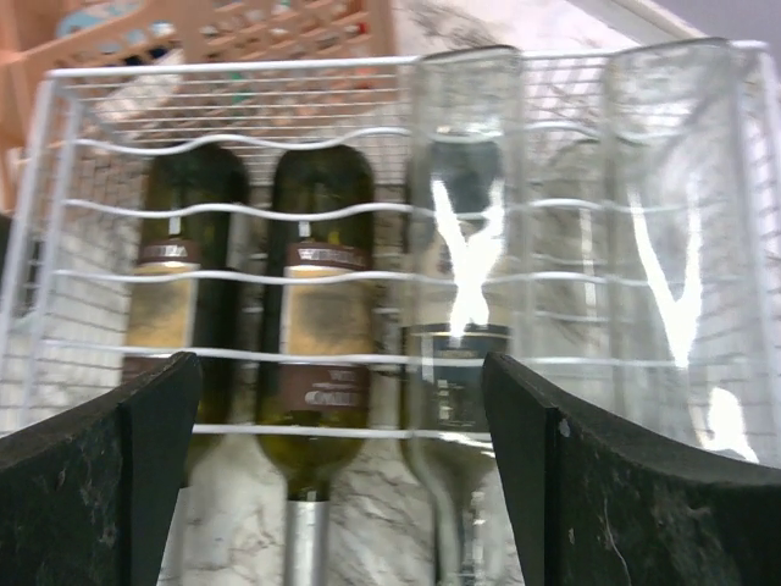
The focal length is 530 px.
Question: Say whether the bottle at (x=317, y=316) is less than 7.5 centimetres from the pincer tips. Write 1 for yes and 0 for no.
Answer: 0

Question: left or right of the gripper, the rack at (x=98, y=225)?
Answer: The rack at (x=98, y=225)? left.

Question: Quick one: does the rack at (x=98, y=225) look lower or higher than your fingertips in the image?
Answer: In the image, the rack at (x=98, y=225) appears higher than the fingertips.

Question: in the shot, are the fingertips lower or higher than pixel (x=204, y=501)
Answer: The fingertips are higher in the shot.

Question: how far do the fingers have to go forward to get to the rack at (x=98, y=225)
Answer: About 24.4 centimetres.

